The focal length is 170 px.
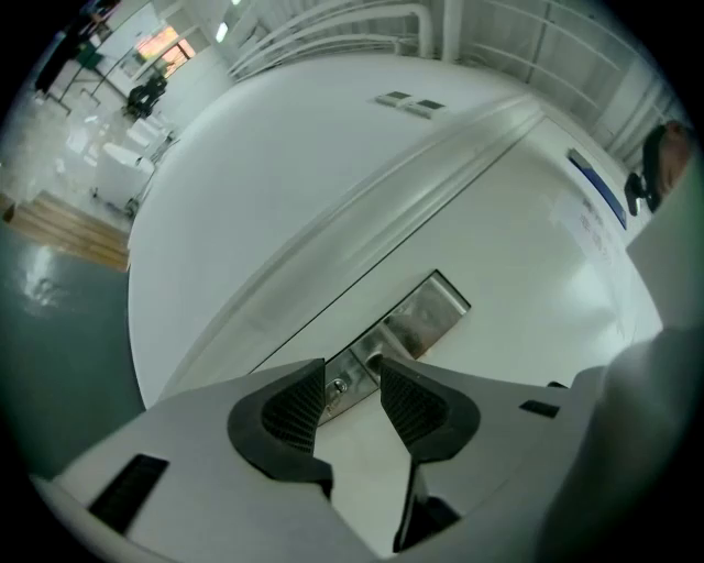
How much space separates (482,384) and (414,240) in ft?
0.682

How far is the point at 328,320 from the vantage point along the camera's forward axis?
0.226 m

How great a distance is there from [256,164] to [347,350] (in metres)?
0.340

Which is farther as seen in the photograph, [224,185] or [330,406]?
[224,185]

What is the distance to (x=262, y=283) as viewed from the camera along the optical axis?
23.8 centimetres

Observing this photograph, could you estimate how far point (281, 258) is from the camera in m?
0.238

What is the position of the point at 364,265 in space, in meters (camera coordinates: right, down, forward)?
(0.020, -0.021, 0.231)

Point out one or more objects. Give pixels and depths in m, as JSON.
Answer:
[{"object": "plate", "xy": [415, 318], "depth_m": 0.194}, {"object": "small metal stub", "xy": [338, 385], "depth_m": 0.198}]

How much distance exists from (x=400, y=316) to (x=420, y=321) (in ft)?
0.083

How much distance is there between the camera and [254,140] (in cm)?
22.2

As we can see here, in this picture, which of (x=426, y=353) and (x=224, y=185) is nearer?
(x=426, y=353)

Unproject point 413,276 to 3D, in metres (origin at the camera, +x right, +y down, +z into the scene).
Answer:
(0.084, -0.005, 0.215)

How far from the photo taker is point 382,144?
0.267 metres

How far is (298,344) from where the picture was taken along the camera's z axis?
227 millimetres

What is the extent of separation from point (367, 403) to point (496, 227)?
32.0cm

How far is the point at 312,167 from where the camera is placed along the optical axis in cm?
25.9

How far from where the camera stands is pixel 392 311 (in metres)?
0.202

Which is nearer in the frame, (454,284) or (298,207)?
(454,284)
